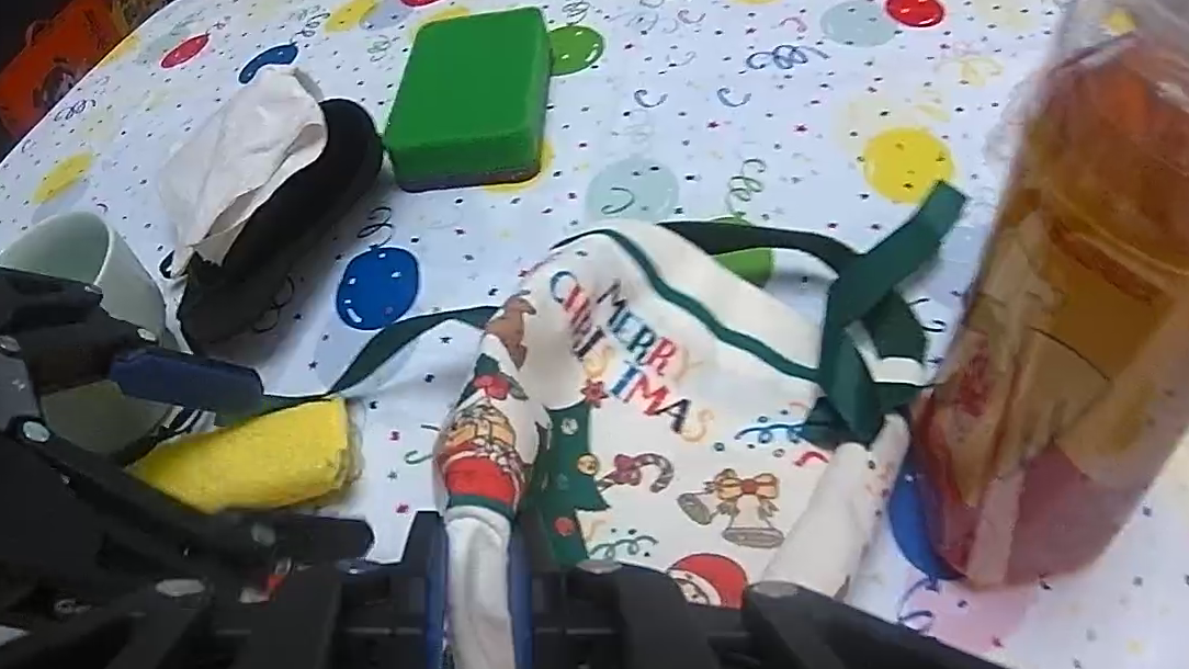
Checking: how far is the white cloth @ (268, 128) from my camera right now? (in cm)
Around 32.9 centimetres
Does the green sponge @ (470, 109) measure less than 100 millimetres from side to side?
Yep
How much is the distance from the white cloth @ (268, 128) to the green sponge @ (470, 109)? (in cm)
Around 8.9 centimetres
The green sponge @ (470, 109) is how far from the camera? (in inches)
Around 13.9 inches
